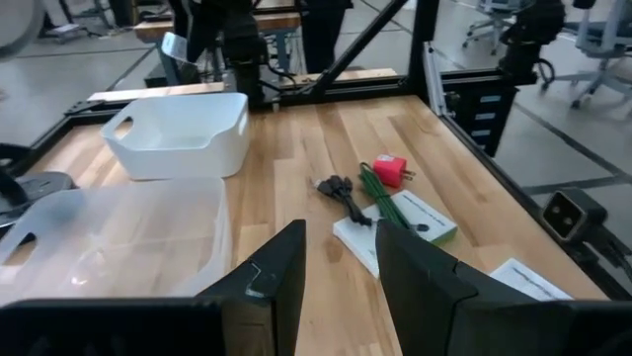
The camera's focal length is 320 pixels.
[INFO] the surface at 32,69 distance to camera: 408.1 cm.
[INFO] depth to the surface at 458,271: 7.0 cm.
[INFO] distance from camera to the surface at 594,196: 173.1 cm.
[INFO] the surface at 204,229 z-depth: 40.5 cm.
